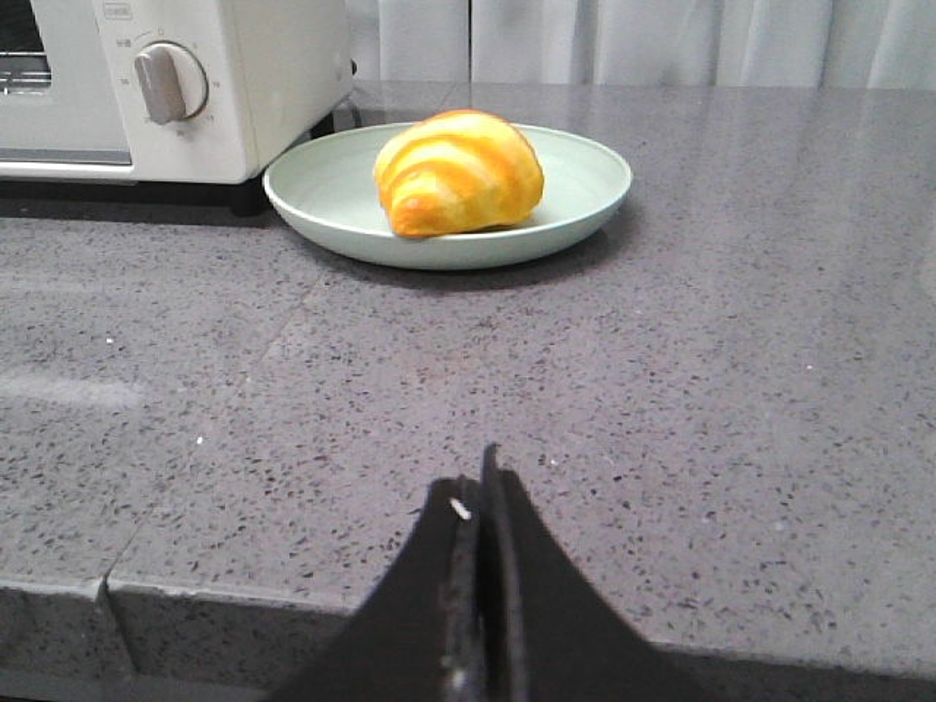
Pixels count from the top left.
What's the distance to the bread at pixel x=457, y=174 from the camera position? 311 mm
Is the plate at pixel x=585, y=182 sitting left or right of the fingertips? right
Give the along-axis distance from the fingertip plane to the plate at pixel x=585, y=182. 322 mm
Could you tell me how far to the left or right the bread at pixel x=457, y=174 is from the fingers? left 7 mm
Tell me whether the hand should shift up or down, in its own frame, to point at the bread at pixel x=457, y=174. up
